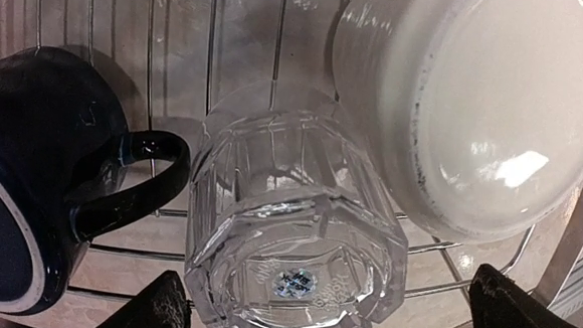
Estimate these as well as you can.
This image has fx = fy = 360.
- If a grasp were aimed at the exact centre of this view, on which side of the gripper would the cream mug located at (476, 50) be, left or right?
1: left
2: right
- 2
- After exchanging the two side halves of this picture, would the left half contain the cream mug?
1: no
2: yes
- 2
